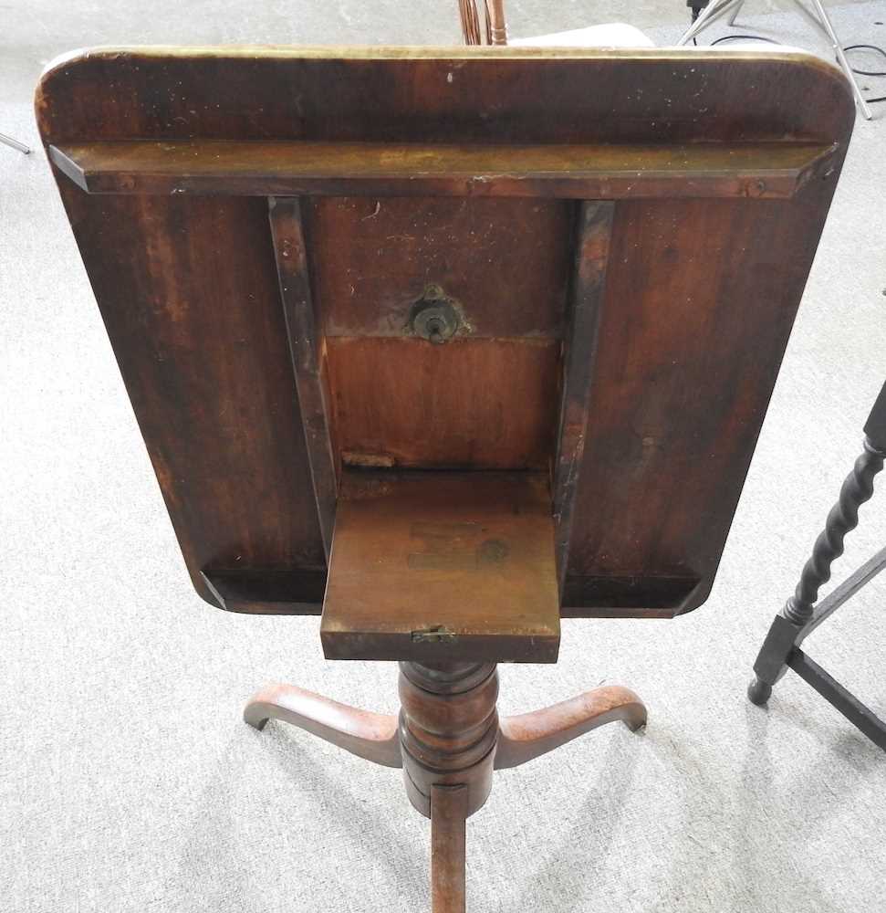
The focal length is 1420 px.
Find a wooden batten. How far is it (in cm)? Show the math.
Location: (443, 167)
Opposite edges: (55, 162), (827, 162)
Size in the image = 827 - 55 = 772 px
Physical size ~ 65.0 cm
Distance = focal length * physical size / size in the image = 1420 * 65.0 / 772 = 119.6 cm
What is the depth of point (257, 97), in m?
1.20
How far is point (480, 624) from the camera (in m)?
1.33
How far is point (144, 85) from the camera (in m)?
1.19
